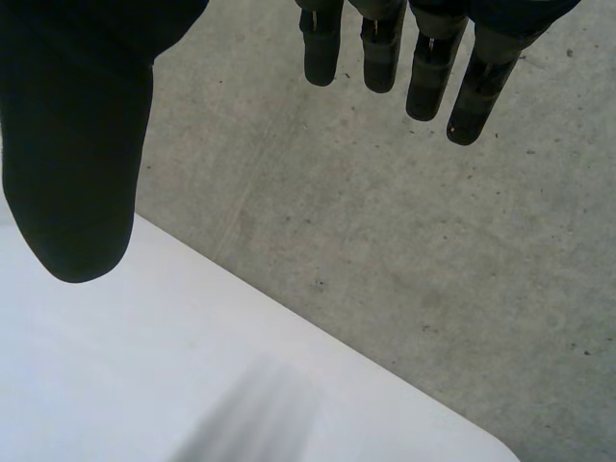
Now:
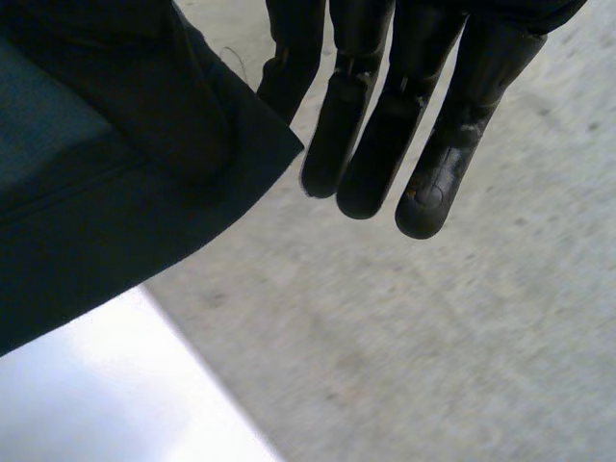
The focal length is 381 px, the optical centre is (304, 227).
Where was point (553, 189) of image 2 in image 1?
[550, 116]
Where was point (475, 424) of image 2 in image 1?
[543, 315]
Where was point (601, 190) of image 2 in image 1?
[592, 102]
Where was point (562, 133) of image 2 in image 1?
[544, 67]
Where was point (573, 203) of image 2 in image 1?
[571, 121]
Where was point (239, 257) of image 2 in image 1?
[325, 251]
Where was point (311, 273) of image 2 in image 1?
[381, 245]
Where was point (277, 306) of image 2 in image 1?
[364, 276]
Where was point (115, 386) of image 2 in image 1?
[283, 361]
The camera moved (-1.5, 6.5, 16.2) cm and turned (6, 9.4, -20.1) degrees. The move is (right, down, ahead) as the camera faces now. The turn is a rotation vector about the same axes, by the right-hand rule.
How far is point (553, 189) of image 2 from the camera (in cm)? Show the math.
In image 1: (550, 116)
Lens distortion: small
Corrected for the turn = (550, 116) rotated by (-6, -9.4, 20.1) degrees = (481, 236)
Disparity in x = 481 - 553 = -72 px
Pixels from centre = 481 - 304 = 177 px
Depth = (focal length · move right - pixels from centre · move ahead) / disparity = (381 · (-1.5) - 177 · 16.2) / (-72) = (-571.5 - 2867.4) / (-72) = -3438.9 / (-72) = 47.8 cm
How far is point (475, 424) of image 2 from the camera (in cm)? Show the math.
In image 1: (543, 315)
Lens distortion: small
Corrected for the turn = (543, 315) rotated by (-6, -9.4, 20.1) degrees = (423, 413)
Disparity in x = 423 - 475 = -52 px
Pixels from centre = 423 - 304 = 119 px
Depth = (focal length · move right - pixels from centre · move ahead) / disparity = (381 · (-1.5) - 119 · 16.2) / (-52) = (-571.5 - 1927.8) / (-52) = -2499.3 / (-52) = 48.1 cm
